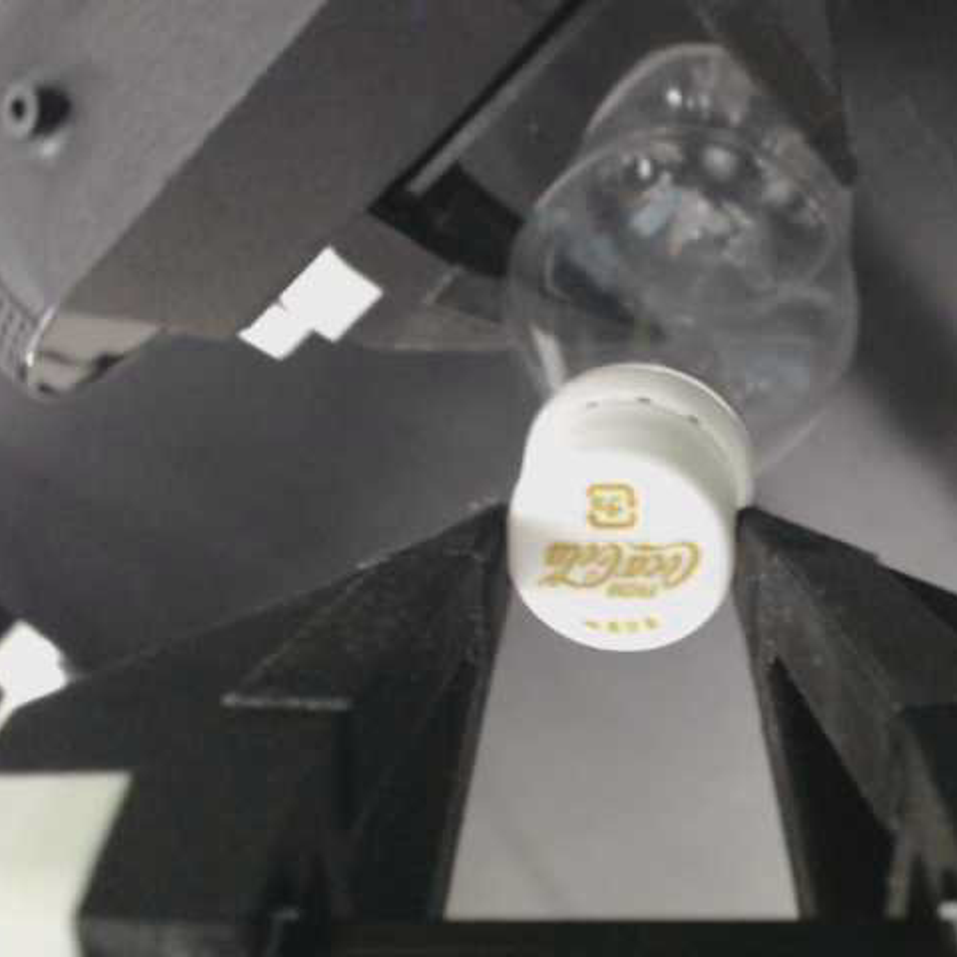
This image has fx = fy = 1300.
From the image, the width of the bottle cap is estimated at 2.6 centimetres.
